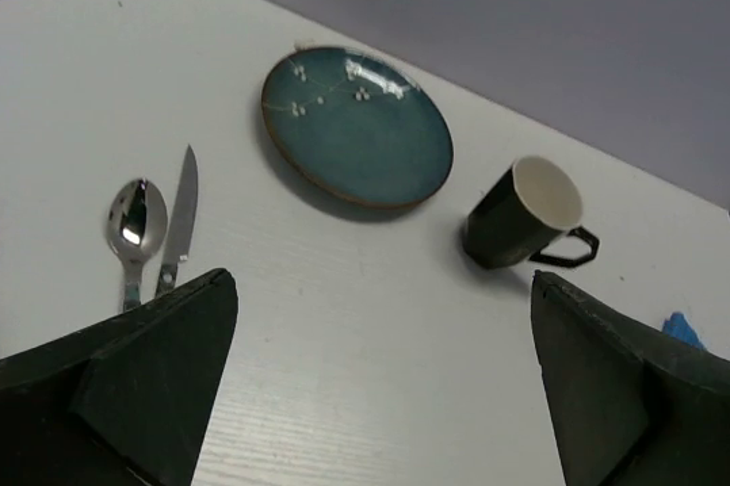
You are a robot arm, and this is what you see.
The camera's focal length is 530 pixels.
In a left-right mirrored copy of this photo, which side shows the dark mug, right or left?
Answer: left
Where would you grab the dark mug, its right or left side, to pull it out toward the nearest side edge of the image?
Answer: right
